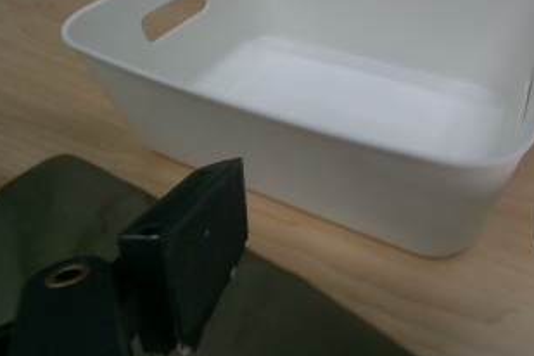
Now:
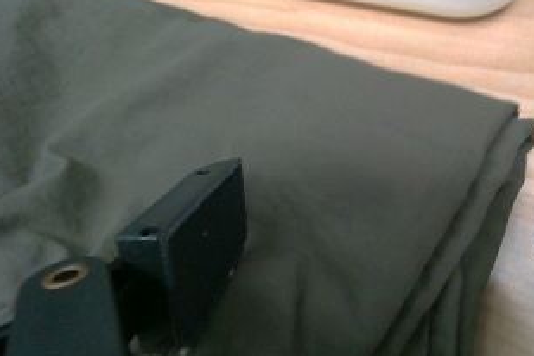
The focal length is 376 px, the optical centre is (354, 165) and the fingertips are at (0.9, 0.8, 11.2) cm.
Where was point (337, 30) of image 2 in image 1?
[325, 251]
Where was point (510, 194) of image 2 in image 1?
out of view
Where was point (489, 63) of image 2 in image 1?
[444, 304]
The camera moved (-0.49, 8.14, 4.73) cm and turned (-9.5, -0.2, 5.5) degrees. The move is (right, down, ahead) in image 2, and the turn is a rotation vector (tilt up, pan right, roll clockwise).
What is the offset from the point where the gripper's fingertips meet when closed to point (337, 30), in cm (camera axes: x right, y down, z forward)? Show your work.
Same point in image 1: (325, 251)
Lens distortion: small
Without the rotation = (325, 251) rotated by (9.5, 0.2, -5.5) degrees = (332, 190)
Shift in y = 190 - 30 = 160 px
Pixels from centre = 190 - 165 = 25 px
Depth = (focal length · move down - pixels from centre · move ahead) / shift = (376 · 8.14 - 25 · 4.73) / 160 = (3060.64 - 118.25) / 160 = 2942.39 / 160 = 18.4 cm
Right of the camera = (x - centre x) · depth / focal length = (337 - 354) · 18.4 / 376 = -0.8 cm
Down from the camera = (y - centre y) · depth / focal length = (30 - 165) · 18.4 / 376 = -6.6 cm
Offset = (right, down, depth) - fingertips = (-0.8, -6.6, 18.4) - (0.9, 0.8, 11.2) = (-1.7, -7.4, 7.2) cm
Between the fingers? no
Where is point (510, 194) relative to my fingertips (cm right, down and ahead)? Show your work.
Same point in image 1: out of view, so can't triangulate
Estimated depth ≈ 11.4 cm
Right of the camera = (x - centre x) · depth / focal length = (510 - 354) · 11.4 / 376 = 4.7 cm
Down from the camera = (y - centre y) · depth / focal length = (194 - 165) · 11.4 / 376 = 0.9 cm
Offset = (right, down, depth) - fingertips = (4.7, 0.9, 11.4) - (0.9, 0.8, 11.2) = (3.8, 0.1, 0.2) cm
Between the fingers? maybe
